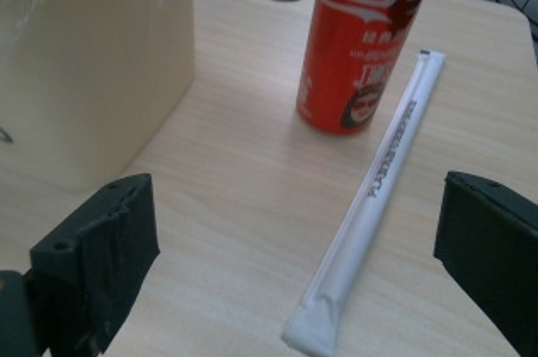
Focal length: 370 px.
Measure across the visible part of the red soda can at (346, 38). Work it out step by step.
Physical size ≈ 5.3 cm
Endpoints: (311, 31), (401, 50)
Size in pixels = sqrt((401 - 311)^2 + (50 - 31)^2) = 92 px
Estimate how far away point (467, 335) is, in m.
0.187
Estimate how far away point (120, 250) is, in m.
0.075
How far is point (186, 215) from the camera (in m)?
0.218
